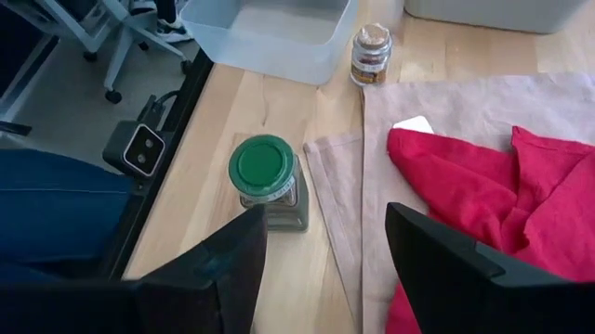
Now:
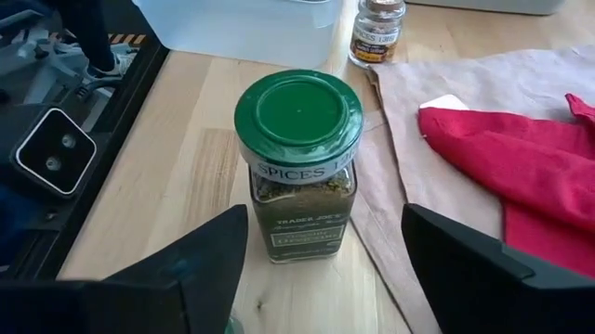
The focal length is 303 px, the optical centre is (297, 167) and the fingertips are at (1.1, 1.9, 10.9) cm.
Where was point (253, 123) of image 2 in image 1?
[236, 171]
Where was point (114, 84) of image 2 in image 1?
[175, 94]
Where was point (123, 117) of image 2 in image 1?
[180, 120]
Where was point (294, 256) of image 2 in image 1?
[278, 229]
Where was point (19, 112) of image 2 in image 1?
[123, 126]
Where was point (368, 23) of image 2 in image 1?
[361, 57]
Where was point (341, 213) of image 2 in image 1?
[294, 213]
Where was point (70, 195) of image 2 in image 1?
[150, 176]
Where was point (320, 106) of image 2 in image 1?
[272, 162]
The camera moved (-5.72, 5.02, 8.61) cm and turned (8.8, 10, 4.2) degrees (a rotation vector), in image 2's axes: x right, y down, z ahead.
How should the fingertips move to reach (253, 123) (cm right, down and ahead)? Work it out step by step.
Same point in image 1: (236, 171)
Lens distortion: small
With the camera's turn undone = (236, 171) rotated by (-8.8, -10, -4.2) degrees = (179, 226)
Parallax in y = 226 − 123 = 103 px
Pixels from centre = 226 − 167 = 59 px
Depth = (focal length × move down − pixels from centre × move ahead) / parallax = (303 × 5.02 − 59 × 8.61) / 103 = (1521.06 − 507.99) / 103 = 1013.07 / 103 = 9.8 cm
Right of the camera = (x − centre x) × depth / focal length = (253 − 297) × 9.8 / 303 = -1.4 cm
Down from the camera = (y − centre y) × depth / focal length = (123 − 167) × 9.8 / 303 = -1.4 cm
Offset = (right, down, depth) − fingertips = (-1.4, -1.4, 9.8) − (1.1, 1.9, 10.9) = (-2.5, -3.3, -1.1) cm
Between the fingers? no
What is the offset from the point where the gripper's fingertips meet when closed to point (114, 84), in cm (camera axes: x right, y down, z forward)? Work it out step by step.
Same point in image 1: (175, 94)
Lens distortion: small
With the camera's turn undone = (175, 94) rotated by (-8.8, -10, -4.2) degrees = (108, 149)
Parallax in y = 149 − 84 = 65 px
Pixels from centre = 149 − 167 = -18 px
Depth = (focal length × move down − pixels from centre × move ahead) / parallax = (303 × 5.02 − (-18) × 8.61) / 65 = (1521.06 − (-154.98)) / 65 = 1676.04 / 65 = 25.8 cm
Right of the camera = (x − centre x) × depth / focal length = (114 − 297) × 25.8 / 303 = -15.6 cm
Down from the camera = (y − centre y) × depth / focal length = (84 − 167) × 25.8 / 303 = -7.1 cm
Offset = (right, down, depth) − fingertips = (-15.6, -7.1, 25.8) − (1.1, 1.9, 10.9) = (-16.7, -9.0, 14.9) cm
Between the fingers? no
